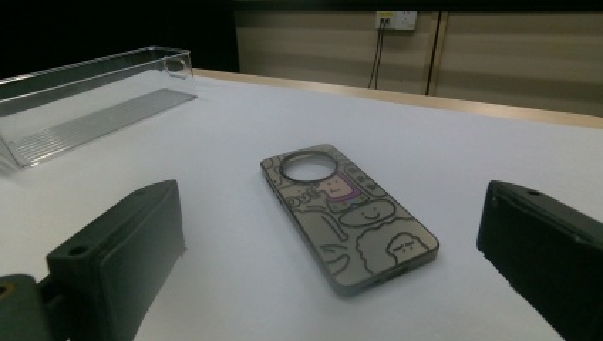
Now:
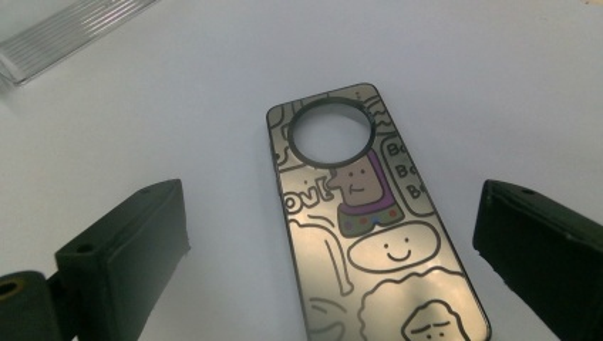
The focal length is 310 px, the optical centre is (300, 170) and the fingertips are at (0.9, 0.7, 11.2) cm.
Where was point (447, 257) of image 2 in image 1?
[401, 212]
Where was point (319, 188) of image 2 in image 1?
[309, 192]
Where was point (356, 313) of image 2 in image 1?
[354, 248]
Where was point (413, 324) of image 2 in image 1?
[392, 246]
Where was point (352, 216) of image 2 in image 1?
[336, 202]
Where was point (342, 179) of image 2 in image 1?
[323, 187]
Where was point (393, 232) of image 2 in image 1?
[365, 206]
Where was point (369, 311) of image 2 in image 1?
[362, 245]
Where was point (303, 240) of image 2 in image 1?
[306, 219]
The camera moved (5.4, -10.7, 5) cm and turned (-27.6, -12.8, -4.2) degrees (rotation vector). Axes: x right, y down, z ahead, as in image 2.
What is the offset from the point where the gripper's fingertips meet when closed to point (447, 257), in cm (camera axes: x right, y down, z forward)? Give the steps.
In image 1: (401, 212)
Lens distortion: small
Without the rotation = (401, 212) rotated by (27.6, 12.8, 4.2) degrees = (496, 65)
Shift in y = 65 - 257 = -192 px
Pixels from centre = 65 - 170 = -105 px
Depth = (focal length * move down - pixels from centre * move ahead) / shift = (310 * (-10.7) - (-105) * 5) / (-192) = (-3317 - (-525)) / (-192) = -2792 / (-192) = 14.5 cm
Right of the camera = (x - centre x) * depth / focal length = (447 - 300) * 14.5 / 310 = 6.9 cm
Down from the camera = (y - centre y) * depth / focal length = (257 - 170) * 14.5 / 310 = 4.1 cm
From the fingertips = (right, down, depth) - fingertips = (6.9, 4.1, 14.5) - (0.9, 0.7, 11.2) = (6.0, 3.4, 3.3) cm
Would the fingertips close on that exact spot? no
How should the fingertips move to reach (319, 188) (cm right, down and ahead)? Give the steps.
In image 1: (309, 192)
Lens distortion: small
Without the rotation = (309, 192) rotated by (27.6, 12.8, 4.2) degrees = (390, 36)
Shift in y = 36 - 188 = -152 px
Pixels from centre = 36 - 170 = -134 px
Depth = (focal length * move down - pixels from centre * move ahead) / shift = (310 * (-10.7) - (-134) * 5) / (-152) = (-3317 - (-670)) / (-152) = -2647 / (-152) = 17.4 cm
Right of the camera = (x - centre x) * depth / focal length = (319 - 300) * 17.4 / 310 = 1.1 cm
Down from the camera = (y - centre y) * depth / focal length = (188 - 170) * 17.4 / 310 = 1.0 cm
From the fingertips = (right, down, depth) - fingertips = (1.1, 1.0, 17.4) - (0.9, 0.7, 11.2) = (0.2, 0.3, 6.2) cm
Would the fingertips close on that exact spot? no
